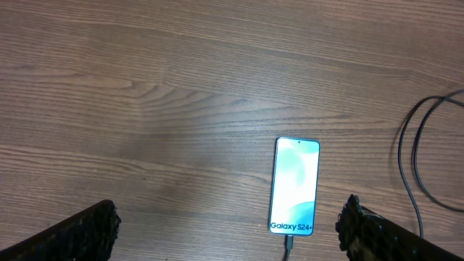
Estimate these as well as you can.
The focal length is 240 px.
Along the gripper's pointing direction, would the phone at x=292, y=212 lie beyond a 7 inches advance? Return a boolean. True
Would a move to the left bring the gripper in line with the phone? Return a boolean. False
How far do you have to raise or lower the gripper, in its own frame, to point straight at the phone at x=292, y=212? 8.6 inches down
